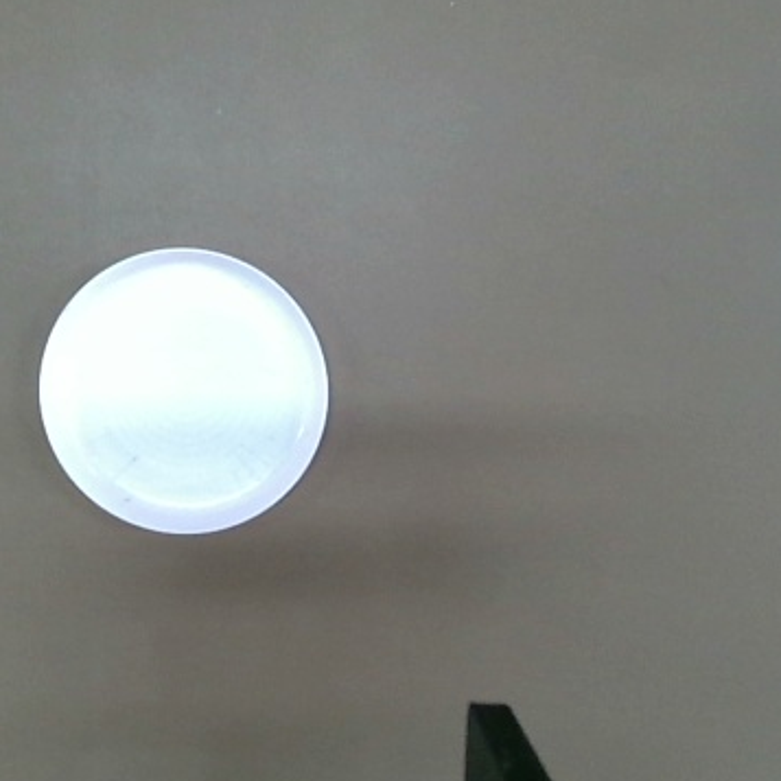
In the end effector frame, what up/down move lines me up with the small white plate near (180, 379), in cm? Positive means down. -3.7
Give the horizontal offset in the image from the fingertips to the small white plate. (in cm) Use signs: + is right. -5.1
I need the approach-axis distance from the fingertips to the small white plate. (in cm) 39.7
